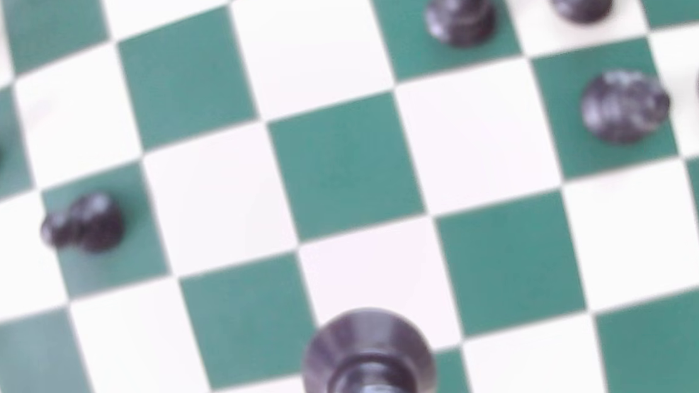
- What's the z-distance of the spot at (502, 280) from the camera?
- ~210 millimeters.
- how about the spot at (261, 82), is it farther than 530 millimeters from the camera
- No.
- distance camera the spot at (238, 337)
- ~218 millimeters.
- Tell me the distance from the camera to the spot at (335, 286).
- ~215 millimeters.
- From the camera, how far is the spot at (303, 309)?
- ~216 millimeters.
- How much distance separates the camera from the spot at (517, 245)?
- ~209 millimeters.
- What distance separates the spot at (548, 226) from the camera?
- ~208 millimeters.
